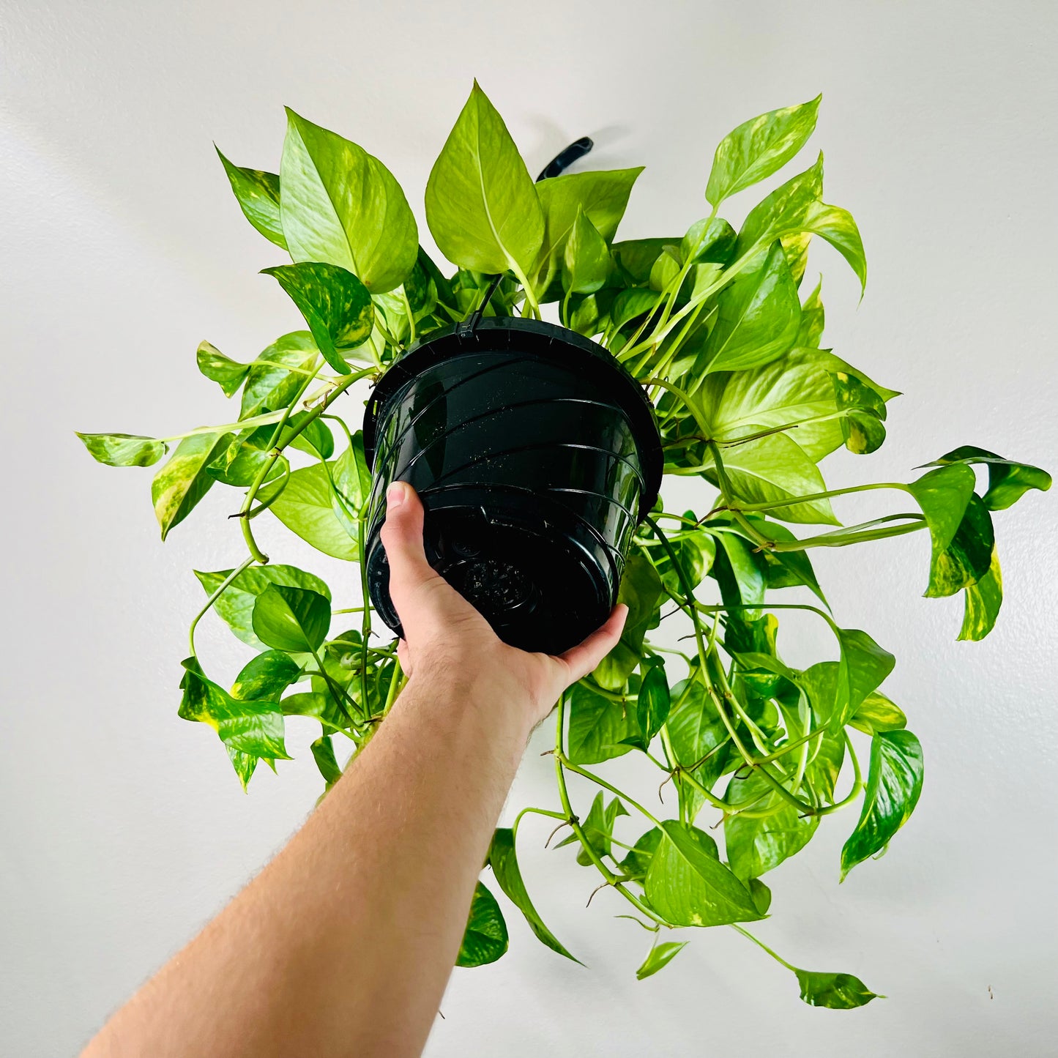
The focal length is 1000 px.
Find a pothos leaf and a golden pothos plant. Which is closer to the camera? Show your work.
Pothos leaf: at (484, 196), depth ≈ 58.6 cm
Golden pothos plant: at (678, 565), depth ≈ 67.2 cm
Compare the depths: 58.6 < 67.2
Closer to the camera: pothos leaf
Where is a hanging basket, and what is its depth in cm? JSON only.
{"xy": [516, 472], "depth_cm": 54.1}
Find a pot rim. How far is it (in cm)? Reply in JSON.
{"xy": [537, 348], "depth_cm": 57.4}
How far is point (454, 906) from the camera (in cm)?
45.5
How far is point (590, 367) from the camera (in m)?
0.58
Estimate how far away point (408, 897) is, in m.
0.44
